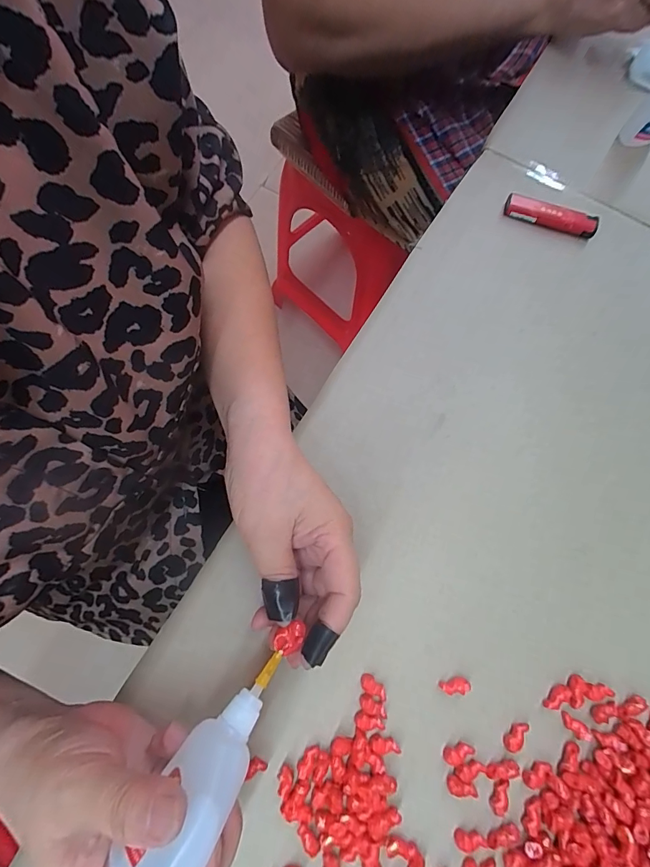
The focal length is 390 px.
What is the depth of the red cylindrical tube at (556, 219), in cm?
32.6
